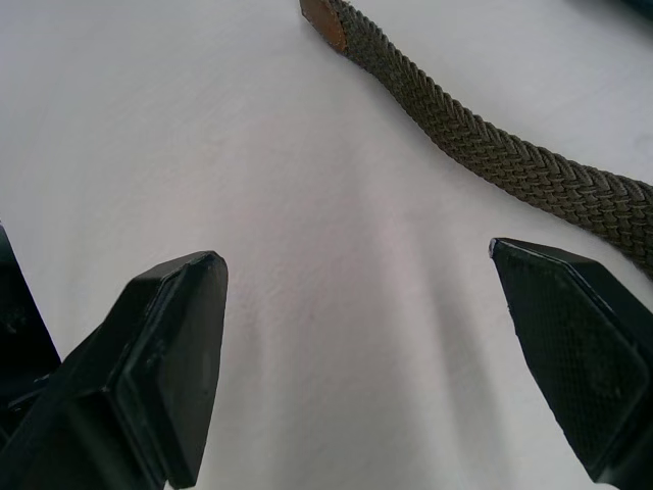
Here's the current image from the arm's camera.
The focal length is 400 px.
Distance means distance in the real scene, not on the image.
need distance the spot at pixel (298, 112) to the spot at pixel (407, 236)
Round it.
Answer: About 9 centimeters
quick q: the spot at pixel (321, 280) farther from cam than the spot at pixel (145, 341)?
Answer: Yes
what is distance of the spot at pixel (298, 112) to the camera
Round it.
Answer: About 20 centimeters
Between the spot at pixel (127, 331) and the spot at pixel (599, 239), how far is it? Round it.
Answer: About 16 centimeters
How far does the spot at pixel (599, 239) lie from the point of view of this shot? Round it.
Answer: About 15 centimeters
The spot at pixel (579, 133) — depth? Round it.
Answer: About 16 centimeters
